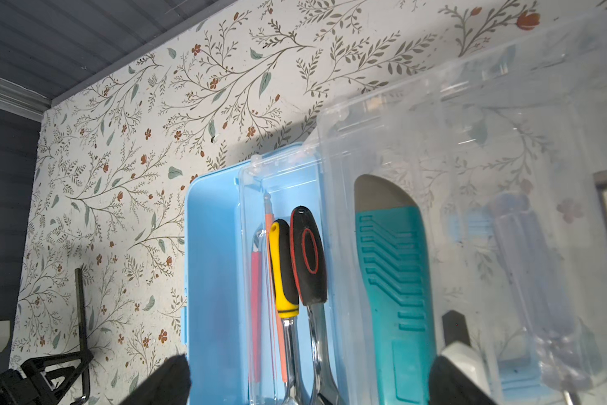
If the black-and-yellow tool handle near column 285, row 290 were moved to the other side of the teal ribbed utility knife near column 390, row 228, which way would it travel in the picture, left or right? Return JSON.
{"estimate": "right"}
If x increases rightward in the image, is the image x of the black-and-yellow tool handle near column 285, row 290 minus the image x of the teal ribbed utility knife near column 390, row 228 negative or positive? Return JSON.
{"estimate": "negative"}
